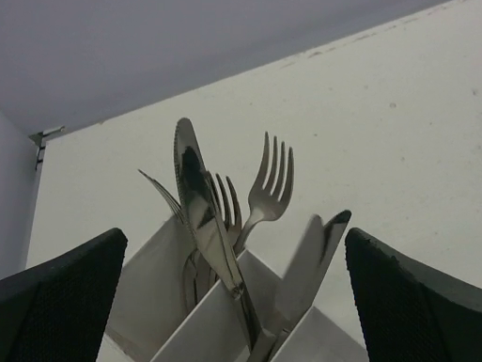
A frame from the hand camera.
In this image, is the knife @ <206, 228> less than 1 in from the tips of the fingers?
Nope
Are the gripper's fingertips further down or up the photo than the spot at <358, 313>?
Up
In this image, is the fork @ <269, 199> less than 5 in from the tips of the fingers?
Yep
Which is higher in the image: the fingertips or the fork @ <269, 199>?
The fork @ <269, 199>
